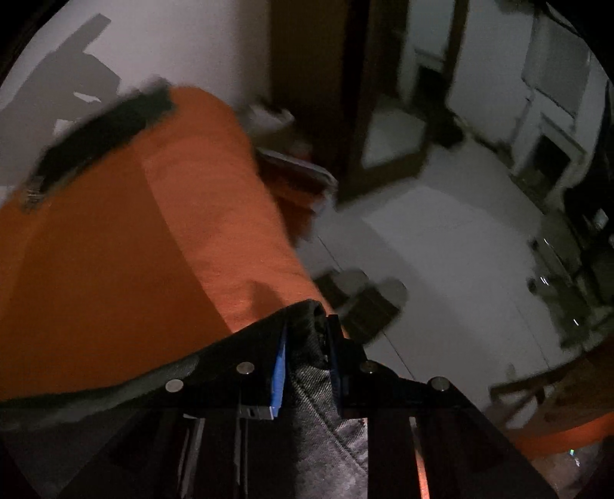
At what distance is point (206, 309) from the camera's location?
0.206 meters

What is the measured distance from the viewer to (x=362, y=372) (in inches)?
2.75

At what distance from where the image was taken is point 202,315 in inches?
7.95

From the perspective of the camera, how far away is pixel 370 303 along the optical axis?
2.175 ft

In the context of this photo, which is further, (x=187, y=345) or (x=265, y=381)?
(x=187, y=345)

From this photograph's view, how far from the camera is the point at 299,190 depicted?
26.04 inches

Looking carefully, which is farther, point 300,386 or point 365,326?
point 365,326

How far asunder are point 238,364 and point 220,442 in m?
0.031

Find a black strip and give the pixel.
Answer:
(104, 134)

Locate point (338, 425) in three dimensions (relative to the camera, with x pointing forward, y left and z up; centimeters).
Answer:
(11.7, -2.0, -10.2)

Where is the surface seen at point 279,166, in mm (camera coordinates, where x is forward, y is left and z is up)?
(657, 77, 270)

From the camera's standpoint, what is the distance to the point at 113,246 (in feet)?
0.711

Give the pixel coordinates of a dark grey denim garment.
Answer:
(319, 388)

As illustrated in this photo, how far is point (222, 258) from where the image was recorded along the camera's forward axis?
0.243 metres

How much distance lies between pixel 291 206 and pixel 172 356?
0.548m

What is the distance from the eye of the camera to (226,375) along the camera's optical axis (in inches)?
2.63

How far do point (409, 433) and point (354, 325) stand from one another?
0.605 m

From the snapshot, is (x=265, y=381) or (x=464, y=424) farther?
(x=265, y=381)

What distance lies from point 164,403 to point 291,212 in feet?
2.097
